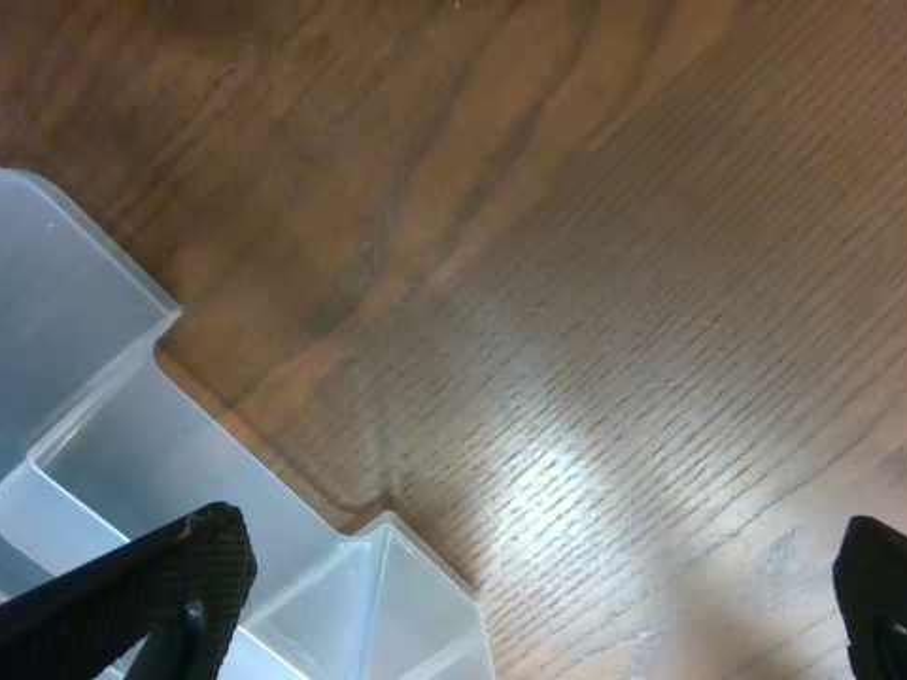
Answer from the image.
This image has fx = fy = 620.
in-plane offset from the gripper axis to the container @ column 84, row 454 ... left by 158 mm; down by 54 mm
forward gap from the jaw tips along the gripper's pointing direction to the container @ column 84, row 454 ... 103 mm
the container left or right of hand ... left
